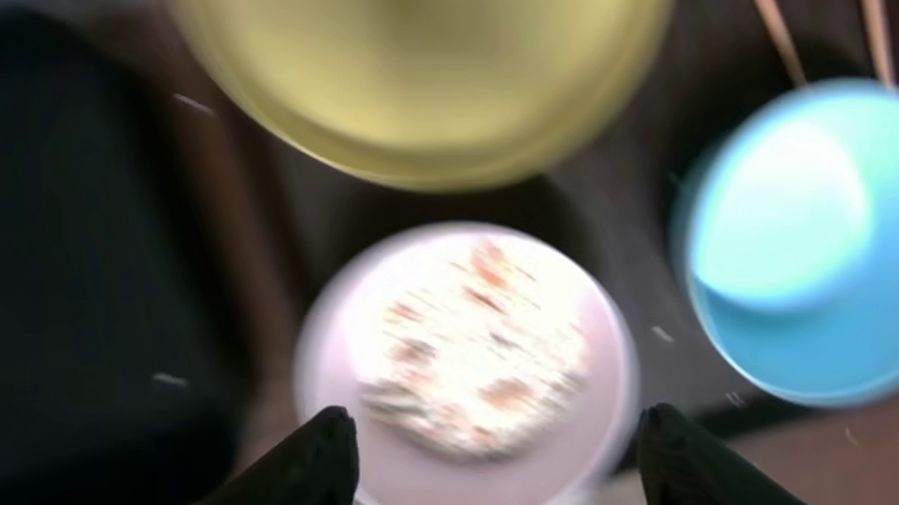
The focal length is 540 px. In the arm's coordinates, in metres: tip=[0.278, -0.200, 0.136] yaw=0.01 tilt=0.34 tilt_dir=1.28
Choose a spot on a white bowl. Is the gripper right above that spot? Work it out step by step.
White bowl: pixel (474, 342)
Going straight down, the gripper lands at: (457, 284)
Error right in the image ≈ 0.007 m
Error up in the image ≈ -0.025 m
Image right, in the arm's axes = (cos(yaw), sin(yaw)) = (cos(0.01), sin(0.01)) = (1.000, 0.010)
Image up, in the arm's axes = (-sin(yaw), cos(yaw)) = (-0.010, 1.000)
Move = error right · image right + error up · image up = 0.007 · (1.000, 0.010) + (-0.025) · (-0.010, 1.000) = (0.007, -0.025) m
Goal = tip + move = (0.278, -0.200) + (0.007, -0.025) = (0.285, -0.225) m
Length of the move = √(0.007² + (-0.025)²) = 0.026 m
Lined up (within 0.02 m)? 0.026 ≥ 0.02, so no
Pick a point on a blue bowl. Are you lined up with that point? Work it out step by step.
Blue bowl: pixel (833, 243)
Going straight down, the gripper lands at: (457, 284)
Error right in the image ≈ 0.171 m
Error up in the image ≈ 0.017 m
Image right, in the arm's axes = (cos(yaw), sin(yaw)) = (cos(0.01), sin(0.01)) = (1.000, 0.010)
Image up, in the arm's axes = (-sin(yaw), cos(yaw)) = (-0.010, 1.000)
Move = error right · image right + error up · image up = 0.171 · (1.000, 0.010) + 0.017 · (-0.010, 1.000) = (0.171, 0.019) m
Goal = tip + move = (0.278, -0.200) + (0.171, 0.019) = (0.449, -0.181) m
Length of the move = √(0.171² + 0.019²) = 0.172 m
Lined up (within 0.02 m)? 0.172 ≥ 0.02, so no
